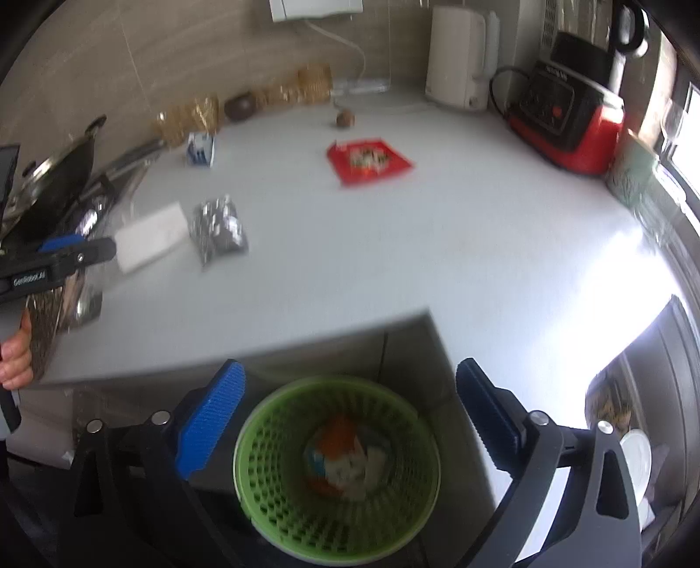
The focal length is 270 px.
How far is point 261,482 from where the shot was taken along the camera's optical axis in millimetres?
315

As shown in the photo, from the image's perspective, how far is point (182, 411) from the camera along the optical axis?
6.9cm

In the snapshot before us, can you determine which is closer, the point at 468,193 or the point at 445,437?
the point at 445,437

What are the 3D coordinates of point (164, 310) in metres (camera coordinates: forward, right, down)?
(0.228, -0.187, 0.023)

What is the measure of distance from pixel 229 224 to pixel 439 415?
30.5cm

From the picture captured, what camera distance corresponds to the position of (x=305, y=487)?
43.0cm

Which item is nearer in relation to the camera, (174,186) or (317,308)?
(317,308)

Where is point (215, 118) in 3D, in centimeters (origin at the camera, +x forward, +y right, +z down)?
(44.2, -28.5, -36.3)

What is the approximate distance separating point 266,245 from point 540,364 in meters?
0.278

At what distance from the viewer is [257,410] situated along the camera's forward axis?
1.030 feet

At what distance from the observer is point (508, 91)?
393 millimetres

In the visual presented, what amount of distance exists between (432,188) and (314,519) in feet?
1.882

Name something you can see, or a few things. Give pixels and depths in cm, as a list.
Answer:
- green basket (263, 494): 30.0 cm

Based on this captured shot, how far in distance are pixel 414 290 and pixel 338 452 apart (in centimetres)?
41.1

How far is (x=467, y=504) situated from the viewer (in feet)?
0.615

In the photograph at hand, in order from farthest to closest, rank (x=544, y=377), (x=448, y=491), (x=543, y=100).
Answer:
(x=543, y=100)
(x=448, y=491)
(x=544, y=377)

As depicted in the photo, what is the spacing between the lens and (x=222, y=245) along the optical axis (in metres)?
0.245

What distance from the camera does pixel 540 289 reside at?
0.213 meters
